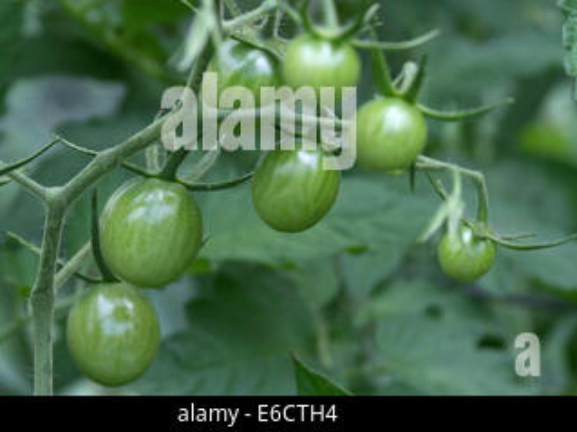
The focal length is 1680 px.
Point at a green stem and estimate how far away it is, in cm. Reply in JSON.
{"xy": [46, 299], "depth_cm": 40.9}
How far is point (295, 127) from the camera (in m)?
0.39
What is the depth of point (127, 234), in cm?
40.0
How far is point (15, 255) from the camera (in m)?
0.55
